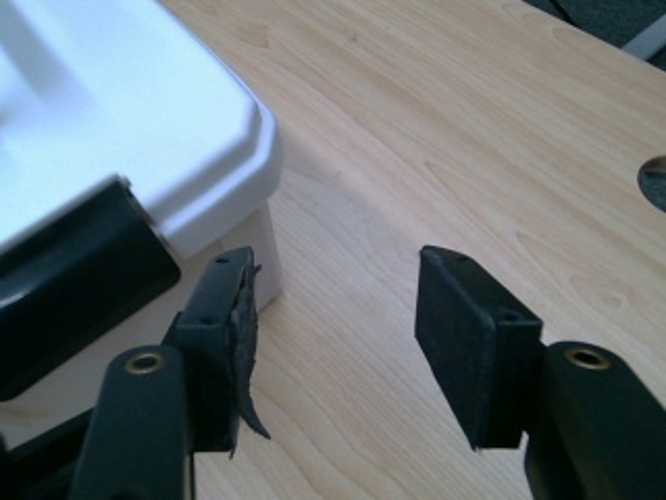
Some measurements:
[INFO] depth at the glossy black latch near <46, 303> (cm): 12.6
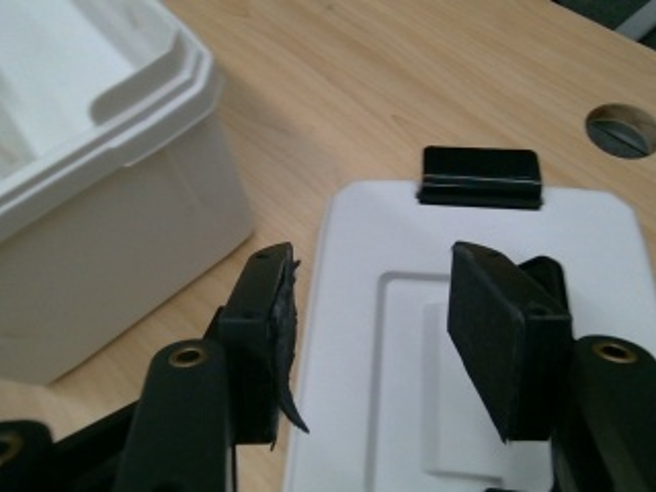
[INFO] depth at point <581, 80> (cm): 32.5
